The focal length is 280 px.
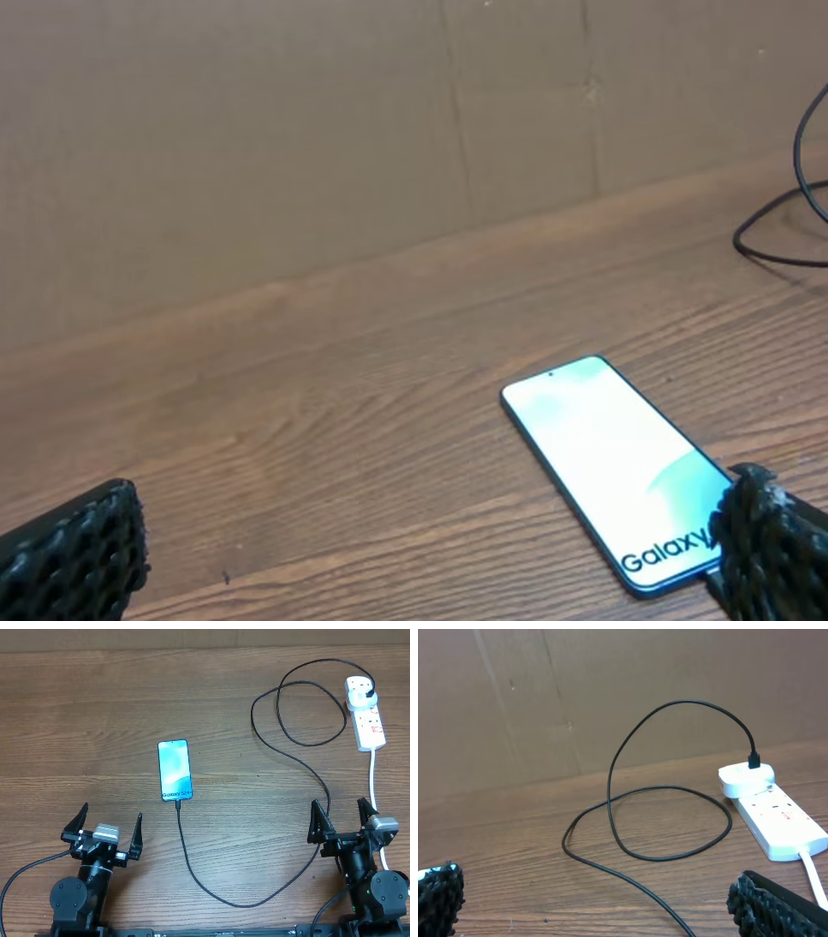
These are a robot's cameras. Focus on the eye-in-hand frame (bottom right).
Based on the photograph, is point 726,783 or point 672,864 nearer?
point 672,864

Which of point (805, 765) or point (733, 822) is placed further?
point (805, 765)

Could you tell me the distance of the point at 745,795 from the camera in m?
0.40

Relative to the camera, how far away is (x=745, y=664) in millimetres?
541

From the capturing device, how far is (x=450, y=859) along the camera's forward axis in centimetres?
44.5

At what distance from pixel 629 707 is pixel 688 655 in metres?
0.15

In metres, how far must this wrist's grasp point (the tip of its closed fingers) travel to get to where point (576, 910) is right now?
0.25

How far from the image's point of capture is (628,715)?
1.947 feet

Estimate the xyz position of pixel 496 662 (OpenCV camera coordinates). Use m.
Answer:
(-0.264, -0.251, 0.559)

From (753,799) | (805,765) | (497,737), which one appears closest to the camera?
(753,799)

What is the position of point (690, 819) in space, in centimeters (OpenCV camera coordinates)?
(10.0, 5.5, 42.5)

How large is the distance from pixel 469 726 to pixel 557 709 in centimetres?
21.9

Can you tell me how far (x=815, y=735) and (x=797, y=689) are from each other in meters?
0.11

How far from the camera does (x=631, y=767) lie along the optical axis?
0.63 meters

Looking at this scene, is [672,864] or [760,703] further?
[760,703]

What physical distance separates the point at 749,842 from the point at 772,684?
13.94 inches

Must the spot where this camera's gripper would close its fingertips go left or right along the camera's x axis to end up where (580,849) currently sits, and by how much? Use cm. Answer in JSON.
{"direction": "left", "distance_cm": 5.6}

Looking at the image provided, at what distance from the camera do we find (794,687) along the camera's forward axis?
0.56 metres

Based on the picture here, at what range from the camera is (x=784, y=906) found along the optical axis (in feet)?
0.25

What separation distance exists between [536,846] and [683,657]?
0.44 m

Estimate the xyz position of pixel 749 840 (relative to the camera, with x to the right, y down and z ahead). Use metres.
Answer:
(0.159, 0.073, 0.362)

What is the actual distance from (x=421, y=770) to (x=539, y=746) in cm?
33.4

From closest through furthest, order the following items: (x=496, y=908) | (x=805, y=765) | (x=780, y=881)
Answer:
(x=780, y=881), (x=496, y=908), (x=805, y=765)

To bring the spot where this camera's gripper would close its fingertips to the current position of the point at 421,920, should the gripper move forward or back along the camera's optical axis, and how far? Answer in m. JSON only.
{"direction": "back", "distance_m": 0.025}

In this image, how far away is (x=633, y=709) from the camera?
58.8 centimetres

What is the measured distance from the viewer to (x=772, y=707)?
0.57 meters

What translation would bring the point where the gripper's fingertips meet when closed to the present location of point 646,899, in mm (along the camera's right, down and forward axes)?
(32, 94, 214)
